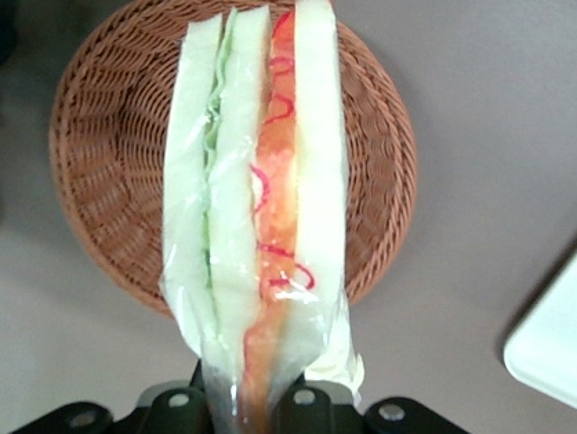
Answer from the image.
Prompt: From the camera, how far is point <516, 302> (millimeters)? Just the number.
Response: 491

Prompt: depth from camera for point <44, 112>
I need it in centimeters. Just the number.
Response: 48.6

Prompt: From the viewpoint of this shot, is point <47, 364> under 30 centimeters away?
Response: no

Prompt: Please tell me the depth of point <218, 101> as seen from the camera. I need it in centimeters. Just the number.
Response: 13.9

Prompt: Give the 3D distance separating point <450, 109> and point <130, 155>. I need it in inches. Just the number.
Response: 10.9

